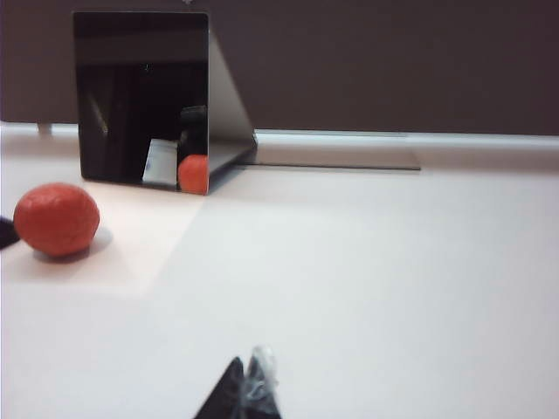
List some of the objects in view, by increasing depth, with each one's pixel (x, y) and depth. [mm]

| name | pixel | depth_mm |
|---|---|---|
| red ball | [57, 219] | 376 |
| red ball | [192, 172] | 530 |

